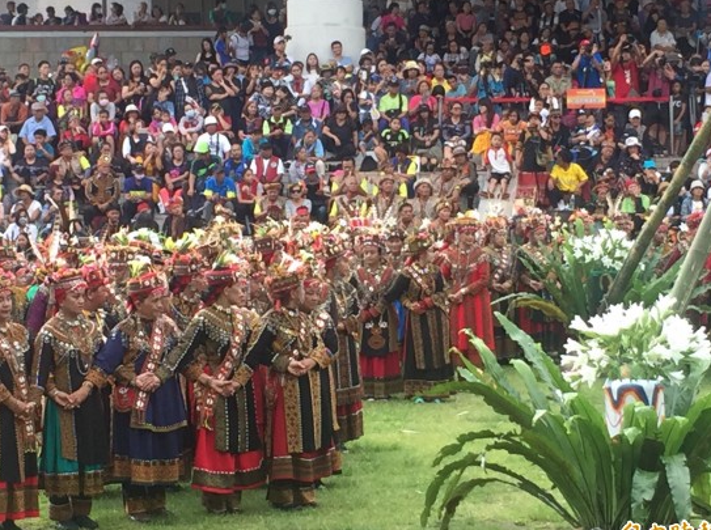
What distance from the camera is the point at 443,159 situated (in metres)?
25.7

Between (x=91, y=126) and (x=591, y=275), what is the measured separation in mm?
11095

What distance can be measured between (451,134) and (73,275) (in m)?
15.6

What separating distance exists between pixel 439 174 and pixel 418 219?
155 inches

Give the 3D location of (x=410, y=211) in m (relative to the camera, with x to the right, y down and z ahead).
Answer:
(0.65, -0.64, 19.79)

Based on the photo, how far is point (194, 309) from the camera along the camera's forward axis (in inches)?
512

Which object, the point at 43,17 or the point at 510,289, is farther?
the point at 43,17

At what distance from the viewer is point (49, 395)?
37.8ft

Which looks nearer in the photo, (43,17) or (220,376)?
(220,376)

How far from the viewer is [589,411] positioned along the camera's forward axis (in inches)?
387

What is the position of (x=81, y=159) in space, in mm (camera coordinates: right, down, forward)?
(-4319, -1674, 26338)

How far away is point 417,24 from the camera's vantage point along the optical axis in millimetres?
31829

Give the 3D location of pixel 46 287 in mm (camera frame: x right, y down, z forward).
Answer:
(-2378, 171, 12837)

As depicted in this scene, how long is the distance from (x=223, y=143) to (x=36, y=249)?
42.2 ft

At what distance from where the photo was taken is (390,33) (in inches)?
1227

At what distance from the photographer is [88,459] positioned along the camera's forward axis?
37.9 ft

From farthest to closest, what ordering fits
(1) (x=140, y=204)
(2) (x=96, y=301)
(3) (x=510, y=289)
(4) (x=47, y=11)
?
(4) (x=47, y=11) → (1) (x=140, y=204) → (3) (x=510, y=289) → (2) (x=96, y=301)

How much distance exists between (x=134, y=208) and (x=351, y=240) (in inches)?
346

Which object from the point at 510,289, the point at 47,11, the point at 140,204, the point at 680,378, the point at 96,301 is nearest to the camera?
the point at 680,378

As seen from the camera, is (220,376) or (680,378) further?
(220,376)

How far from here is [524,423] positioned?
1028 centimetres

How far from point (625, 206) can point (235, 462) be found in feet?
41.6

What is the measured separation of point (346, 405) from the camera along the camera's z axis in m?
14.4
